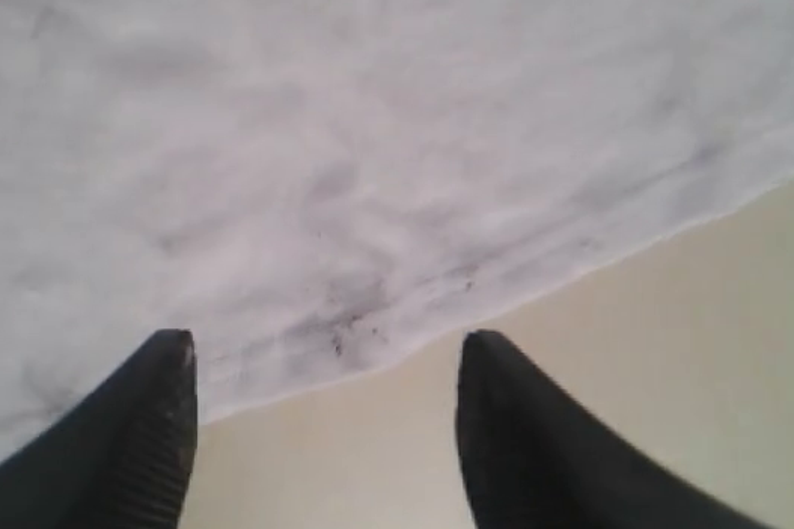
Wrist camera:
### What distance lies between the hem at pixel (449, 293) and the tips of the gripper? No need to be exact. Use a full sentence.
From the end effector fingertips to the hem at pixel (449, 293) it is 147 mm.

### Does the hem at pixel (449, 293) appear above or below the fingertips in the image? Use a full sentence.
In the image, the hem at pixel (449, 293) is above the fingertips.

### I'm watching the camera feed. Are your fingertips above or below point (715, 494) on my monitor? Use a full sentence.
The fingertips appear above point (715, 494) in the image.

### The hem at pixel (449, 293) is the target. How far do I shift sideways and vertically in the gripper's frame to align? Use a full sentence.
To line the gripper up with the hem at pixel (449, 293) in its own frame, it should move 43 mm to the right and 55 mm down.

